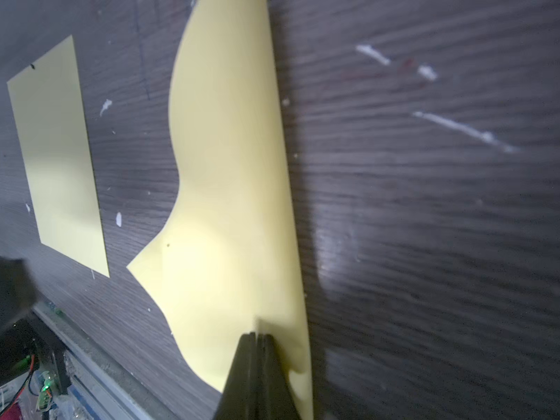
Q1. Is it the case that the spot at pixel x=157, y=135 is closer to the camera than the spot at pixel x=360, y=364? Write 1 for yes and 0 for no.
A1. 0

Q2. The spot at pixel x=509, y=24 and the spot at pixel x=328, y=254: which one is nearer to the camera?
A2. The spot at pixel x=509, y=24 sits closer.

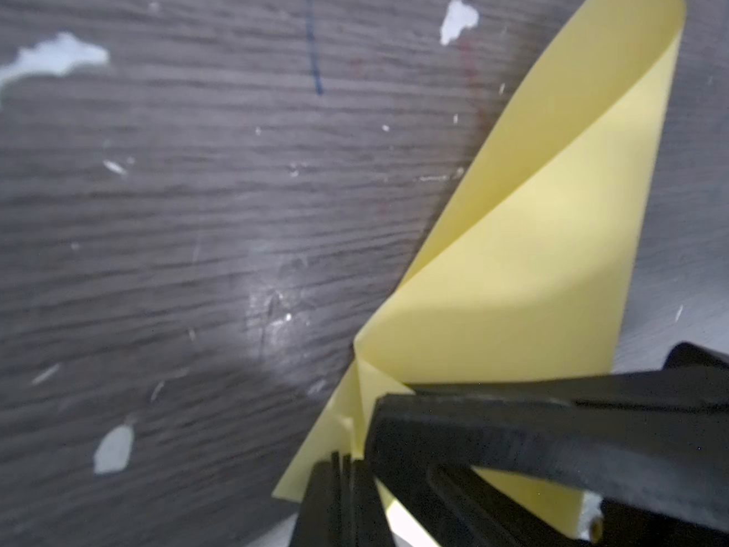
Q3. Is it the case that the spot at pixel x=240, y=209 is closer to the camera than the spot at pixel x=371, y=381? Write 1 for yes and 0 for no.
A3. 1

Q4. The spot at pixel x=714, y=273 and the spot at pixel x=364, y=517: which one is nearer to the camera?
A4. The spot at pixel x=364, y=517 sits closer.

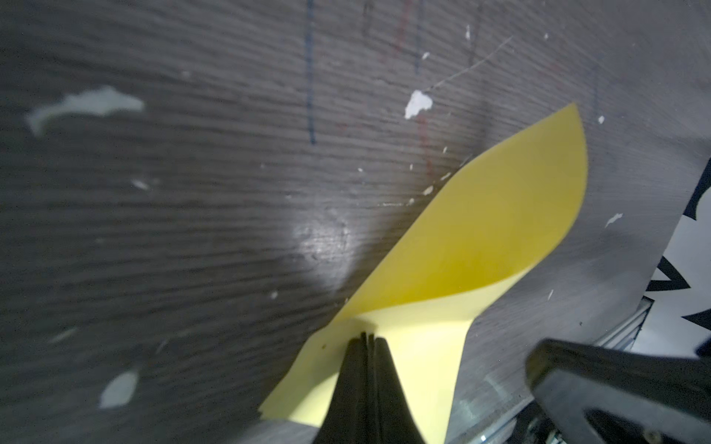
Q5. Is it the case that the spot at pixel x=652, y=392 is closer to the camera than the spot at pixel x=631, y=82? Write 1 for yes and 0 for no.
A5. 1

Q6. The spot at pixel x=400, y=362 and the spot at pixel x=259, y=404: which one is nearer to the camera?
A6. The spot at pixel x=259, y=404 sits closer.

